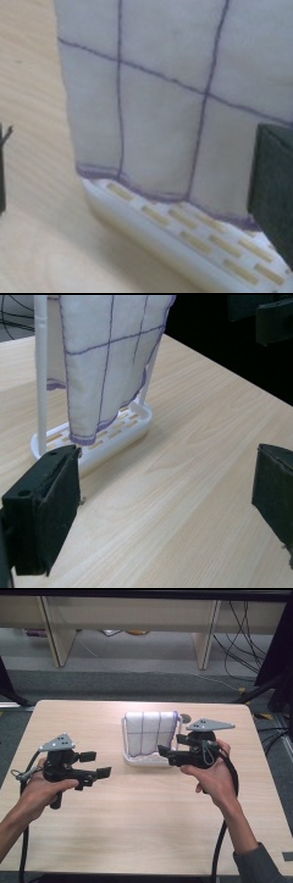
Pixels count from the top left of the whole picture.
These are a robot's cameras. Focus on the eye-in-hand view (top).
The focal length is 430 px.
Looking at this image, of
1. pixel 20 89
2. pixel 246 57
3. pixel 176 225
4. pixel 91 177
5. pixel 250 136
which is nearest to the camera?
pixel 246 57

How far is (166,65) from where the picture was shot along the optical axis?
184mm

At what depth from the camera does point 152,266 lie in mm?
287

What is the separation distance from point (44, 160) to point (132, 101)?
162 mm

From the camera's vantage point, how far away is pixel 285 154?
9.4 cm

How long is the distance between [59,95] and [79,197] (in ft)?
0.388

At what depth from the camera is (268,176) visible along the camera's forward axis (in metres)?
0.100

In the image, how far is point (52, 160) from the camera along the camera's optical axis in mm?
347

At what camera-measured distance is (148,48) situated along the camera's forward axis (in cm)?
18.3

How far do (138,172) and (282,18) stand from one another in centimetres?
12.2

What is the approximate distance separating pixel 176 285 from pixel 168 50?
6.38 inches

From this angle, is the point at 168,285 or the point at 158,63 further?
the point at 168,285

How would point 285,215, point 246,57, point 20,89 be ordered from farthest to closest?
point 20,89 > point 246,57 > point 285,215

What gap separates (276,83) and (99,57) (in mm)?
83

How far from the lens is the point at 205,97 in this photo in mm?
184

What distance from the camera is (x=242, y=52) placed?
16.0 cm

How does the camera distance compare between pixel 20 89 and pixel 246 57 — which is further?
pixel 20 89

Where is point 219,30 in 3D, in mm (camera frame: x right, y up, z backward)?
(26, 43, -160)

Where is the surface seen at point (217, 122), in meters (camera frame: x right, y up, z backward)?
(0.030, 0.010, -0.190)

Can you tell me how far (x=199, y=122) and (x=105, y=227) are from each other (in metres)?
0.140

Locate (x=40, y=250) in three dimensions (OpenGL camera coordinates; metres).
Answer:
(-0.074, -0.073, -0.295)

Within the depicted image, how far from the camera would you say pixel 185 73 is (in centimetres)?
18.1

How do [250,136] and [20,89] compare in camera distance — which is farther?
[20,89]
